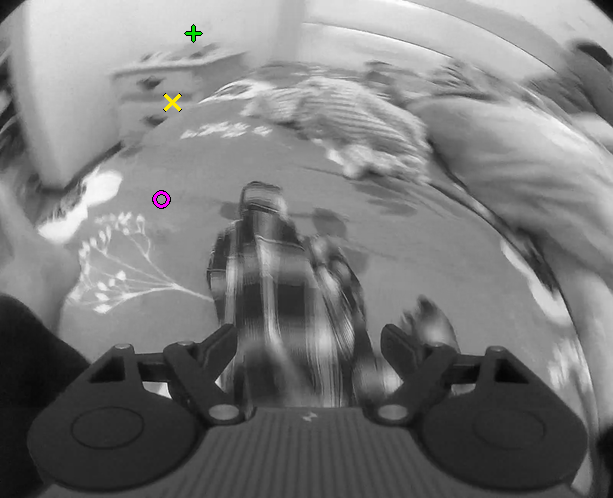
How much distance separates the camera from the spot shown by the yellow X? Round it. Around 96cm.
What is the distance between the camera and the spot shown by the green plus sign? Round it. Around 104cm.
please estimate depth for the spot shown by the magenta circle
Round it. Around 38cm.
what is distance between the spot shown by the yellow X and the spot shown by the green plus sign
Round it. Around 51cm.
